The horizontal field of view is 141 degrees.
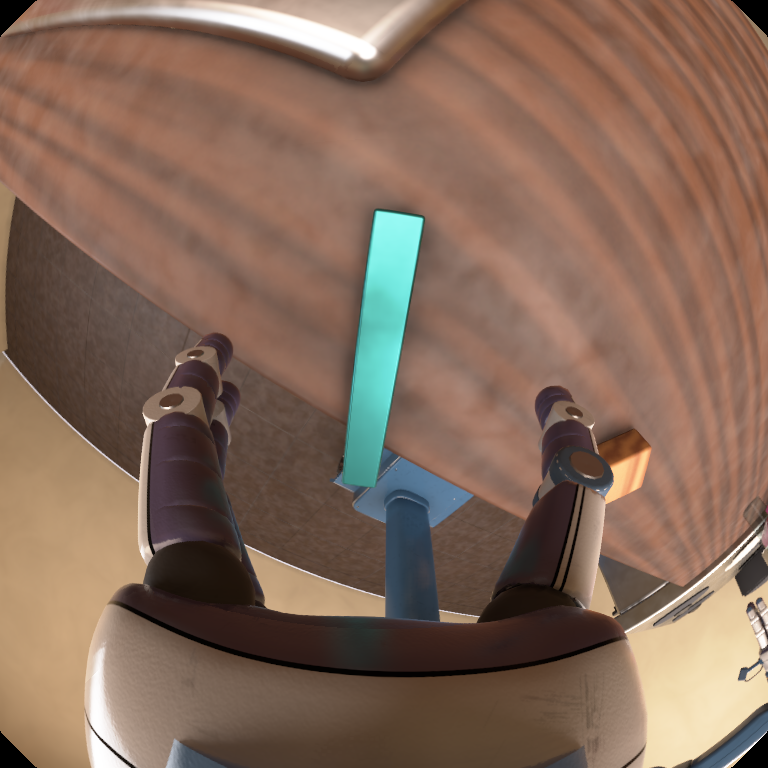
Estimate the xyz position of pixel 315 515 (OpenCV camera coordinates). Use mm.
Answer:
(-380, 730, 1600)

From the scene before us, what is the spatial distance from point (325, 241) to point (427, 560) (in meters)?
0.979

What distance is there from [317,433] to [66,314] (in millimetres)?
1594

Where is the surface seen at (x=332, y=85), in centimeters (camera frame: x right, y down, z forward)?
(-2.6, -15.0, 10.4)

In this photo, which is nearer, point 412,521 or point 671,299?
point 671,299

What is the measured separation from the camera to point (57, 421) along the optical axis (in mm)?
1350

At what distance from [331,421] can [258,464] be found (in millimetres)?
490

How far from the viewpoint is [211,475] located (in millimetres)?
54

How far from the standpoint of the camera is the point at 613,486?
0.622 ft

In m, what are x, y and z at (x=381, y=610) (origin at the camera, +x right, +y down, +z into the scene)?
(-0.020, 1.787, 2.015)

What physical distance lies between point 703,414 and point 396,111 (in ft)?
1.178

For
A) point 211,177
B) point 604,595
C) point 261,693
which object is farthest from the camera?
point 604,595

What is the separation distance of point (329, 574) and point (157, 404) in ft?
7.709

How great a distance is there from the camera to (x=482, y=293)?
6.14 inches

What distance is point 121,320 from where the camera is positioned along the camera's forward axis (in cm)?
107.5

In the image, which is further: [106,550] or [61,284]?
[106,550]

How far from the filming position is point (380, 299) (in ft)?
0.477

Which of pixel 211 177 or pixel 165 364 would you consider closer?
pixel 211 177

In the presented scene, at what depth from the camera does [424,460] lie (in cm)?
21.0

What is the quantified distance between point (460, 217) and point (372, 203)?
4.4 cm

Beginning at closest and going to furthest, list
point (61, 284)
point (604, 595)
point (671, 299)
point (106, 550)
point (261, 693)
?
point (261, 693) → point (671, 299) → point (61, 284) → point (106, 550) → point (604, 595)

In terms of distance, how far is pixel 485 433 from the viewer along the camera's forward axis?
7.82 inches

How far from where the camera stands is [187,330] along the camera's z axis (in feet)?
3.623
